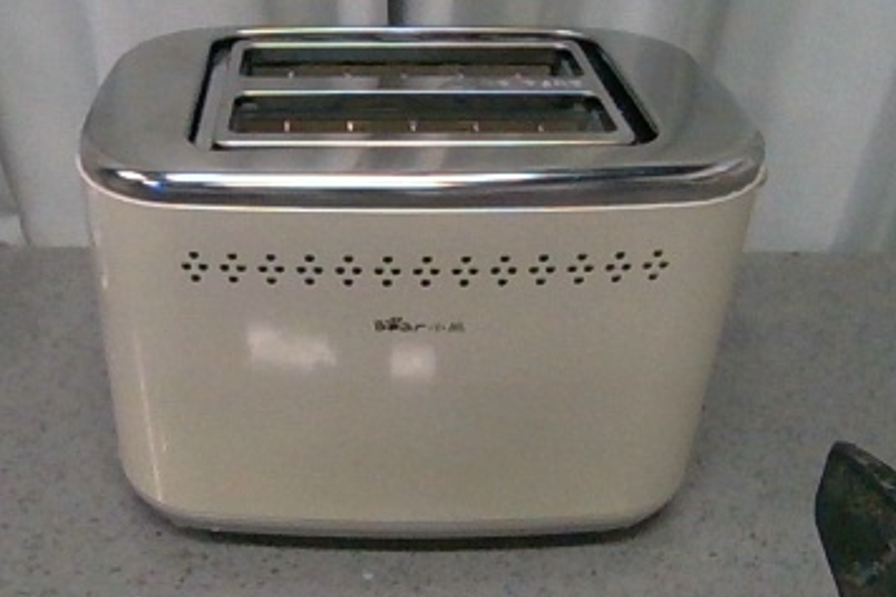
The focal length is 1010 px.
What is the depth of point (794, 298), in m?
0.596
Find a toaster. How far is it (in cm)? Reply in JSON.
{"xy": [416, 270], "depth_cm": 35.2}
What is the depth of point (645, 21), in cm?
56.6
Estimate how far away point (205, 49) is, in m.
0.436
